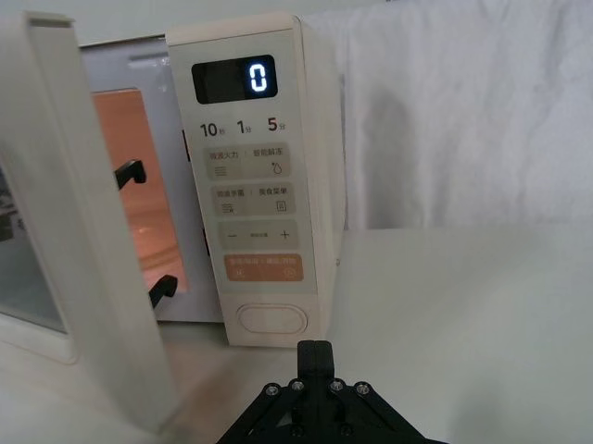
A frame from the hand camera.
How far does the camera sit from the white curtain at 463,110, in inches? 20.6 in
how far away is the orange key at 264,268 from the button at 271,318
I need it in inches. 1.8 in
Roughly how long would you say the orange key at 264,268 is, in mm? 58 mm
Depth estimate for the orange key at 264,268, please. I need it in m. 0.270 m
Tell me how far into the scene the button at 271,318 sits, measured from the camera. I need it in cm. 28.8 cm
